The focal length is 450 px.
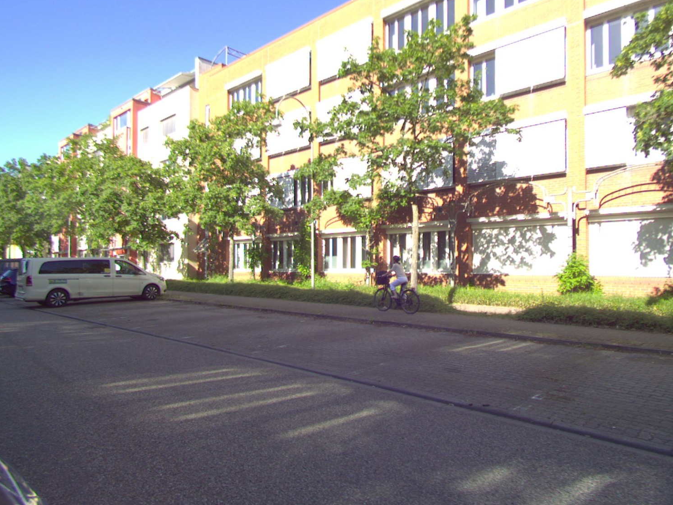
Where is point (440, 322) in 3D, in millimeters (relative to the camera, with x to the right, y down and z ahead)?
(2608, 1700, 11136)

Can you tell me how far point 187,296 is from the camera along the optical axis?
22.1 meters

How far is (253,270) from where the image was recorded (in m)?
27.7

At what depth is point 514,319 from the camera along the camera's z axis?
11.9 metres

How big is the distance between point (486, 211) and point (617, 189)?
15.9 ft

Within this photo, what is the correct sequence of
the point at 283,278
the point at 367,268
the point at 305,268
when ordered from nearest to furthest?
the point at 367,268, the point at 305,268, the point at 283,278

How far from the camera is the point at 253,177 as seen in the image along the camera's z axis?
21.8 m

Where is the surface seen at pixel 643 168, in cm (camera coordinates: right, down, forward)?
(1013, -268, 1421)

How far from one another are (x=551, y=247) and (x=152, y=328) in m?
13.7

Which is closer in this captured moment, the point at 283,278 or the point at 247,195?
the point at 247,195

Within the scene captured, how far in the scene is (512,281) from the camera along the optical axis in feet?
56.7

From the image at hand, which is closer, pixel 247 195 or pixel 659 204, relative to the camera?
pixel 659 204

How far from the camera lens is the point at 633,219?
14.5 metres

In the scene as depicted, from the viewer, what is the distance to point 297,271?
24454 mm

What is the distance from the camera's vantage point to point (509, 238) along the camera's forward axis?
57.9ft

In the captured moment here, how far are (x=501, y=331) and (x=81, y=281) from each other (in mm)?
16194

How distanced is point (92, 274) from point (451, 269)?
14.8 meters

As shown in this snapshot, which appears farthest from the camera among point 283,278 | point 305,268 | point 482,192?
point 283,278

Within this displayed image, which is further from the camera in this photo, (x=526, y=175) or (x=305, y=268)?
(x=305, y=268)

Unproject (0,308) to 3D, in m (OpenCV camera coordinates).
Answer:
(-12.95, 2.12, 18.52)

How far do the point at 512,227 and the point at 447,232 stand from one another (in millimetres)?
2994

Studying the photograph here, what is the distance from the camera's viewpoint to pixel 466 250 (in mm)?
18631

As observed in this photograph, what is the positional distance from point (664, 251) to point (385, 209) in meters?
11.0
